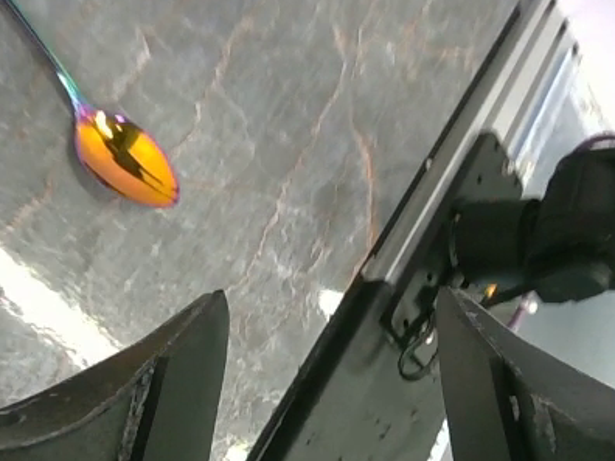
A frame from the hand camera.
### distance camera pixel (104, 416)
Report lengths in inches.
3.1 in

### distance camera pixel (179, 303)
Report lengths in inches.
11.9 in

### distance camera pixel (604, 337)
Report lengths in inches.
25.0 in

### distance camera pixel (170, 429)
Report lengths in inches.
3.9 in

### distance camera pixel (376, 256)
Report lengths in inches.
15.8 in

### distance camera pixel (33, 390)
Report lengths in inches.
10.0 in

